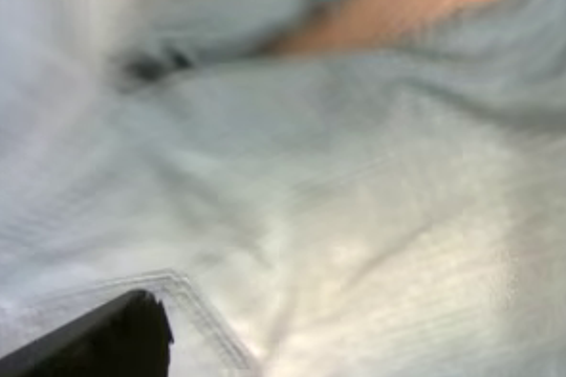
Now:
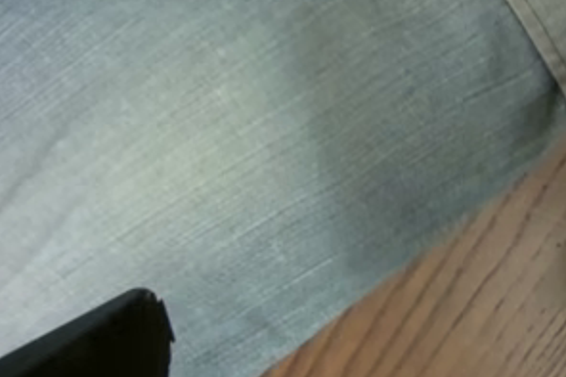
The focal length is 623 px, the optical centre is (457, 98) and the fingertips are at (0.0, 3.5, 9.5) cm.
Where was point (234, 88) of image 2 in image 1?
[560, 231]
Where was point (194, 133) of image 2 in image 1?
[517, 255]
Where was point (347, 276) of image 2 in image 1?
out of view
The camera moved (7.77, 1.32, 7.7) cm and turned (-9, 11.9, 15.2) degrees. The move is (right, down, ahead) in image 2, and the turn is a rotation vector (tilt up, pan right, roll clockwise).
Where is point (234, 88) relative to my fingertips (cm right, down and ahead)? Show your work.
Match in image 1: (560, 231)
Lens distortion: small
Without the rotation = (560, 231) rotated by (9, -11.9, -15.2) degrees = (448, 117)
Parallax in x = 448 − 234 = 214 px
Pixels from centre = 448 − 457 = -9 px
Depth = (focal length × move right − pixels from centre × move ahead) / parallax = (623 × 7.77 − (-9) × 7.7) / 214 = (4840.71 − (-69.3)) / 214 = 4910.01 / 214 = 22.9 cm
Right of the camera = (x − centre x) × depth / focal length = (234 − 457) × 22.9 / 623 = -8.2 cm
Down from the camera = (y − centre y) × depth / focal length = (88 − 98) × 22.9 / 623 = -0.4 cm
From the fingertips = (right, down, depth) − fingertips = (-8.2, -0.4, 22.9) − (0.0, 3.5, 9.5) = (-8.2, -3.9, 13.4) cm
Would closing now pinch that exact spot? no
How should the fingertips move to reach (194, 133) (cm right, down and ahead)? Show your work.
Match in image 1: (517, 255)
Lens distortion: small
Without the rotation = (517, 255) rotated by (9, -11.9, -15.2) degrees = (414, 151)
Parallax in x = 414 − 194 = 220 px
Pixels from centre = 414 − 457 = -43 px
Depth = (focal length × move right − pixels from centre × move ahead) / parallax = (623 × 7.77 − (-43) × 7.7) / 220 = (4840.71 − (-331.1)) / 220 = 5171.81 / 220 = 23.5 cm
Right of the camera = (x − centre x) × depth / focal length = (194 − 457) × 23.5 / 623 = -9.9 cm
Down from the camera = (y − centre y) × depth / focal length = (133 − 98) × 23.5 / 623 = 1.3 cm
From the fingertips = (right, down, depth) − fingertips = (-9.9, 1.3, 23.5) − (0.0, 3.5, 9.5) = (-9.9, -2.2, 14.0) cm
Would closing now pinch that exact spot? no
